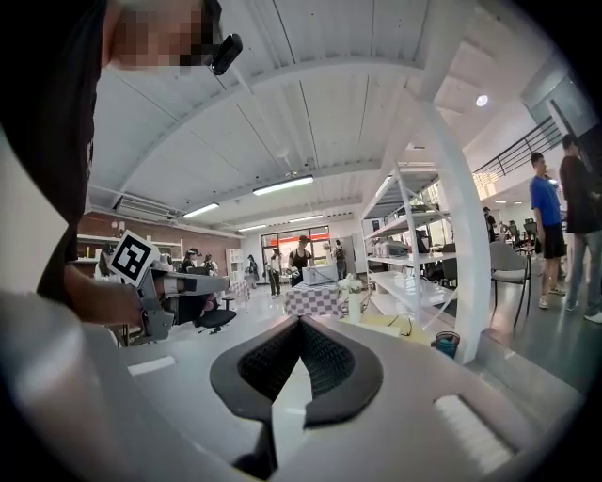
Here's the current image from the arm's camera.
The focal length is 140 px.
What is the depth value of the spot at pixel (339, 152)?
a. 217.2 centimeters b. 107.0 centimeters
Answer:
a
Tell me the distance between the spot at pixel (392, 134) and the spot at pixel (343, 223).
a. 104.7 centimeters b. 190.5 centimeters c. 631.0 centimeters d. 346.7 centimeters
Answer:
d
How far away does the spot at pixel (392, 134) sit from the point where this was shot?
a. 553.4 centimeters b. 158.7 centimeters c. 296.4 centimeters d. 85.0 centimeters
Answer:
b
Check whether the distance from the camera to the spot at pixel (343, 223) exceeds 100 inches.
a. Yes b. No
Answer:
a
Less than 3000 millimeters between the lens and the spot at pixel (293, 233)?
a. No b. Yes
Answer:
a
